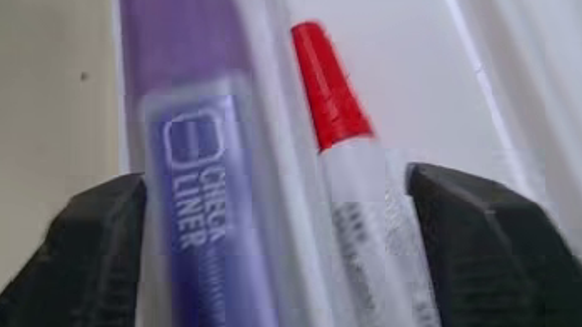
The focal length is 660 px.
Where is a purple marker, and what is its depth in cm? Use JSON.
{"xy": [210, 274], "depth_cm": 12.3}
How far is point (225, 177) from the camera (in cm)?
13.3
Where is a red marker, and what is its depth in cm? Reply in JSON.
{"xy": [334, 97], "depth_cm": 14.8}
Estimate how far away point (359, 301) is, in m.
0.131
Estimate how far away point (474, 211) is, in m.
0.080
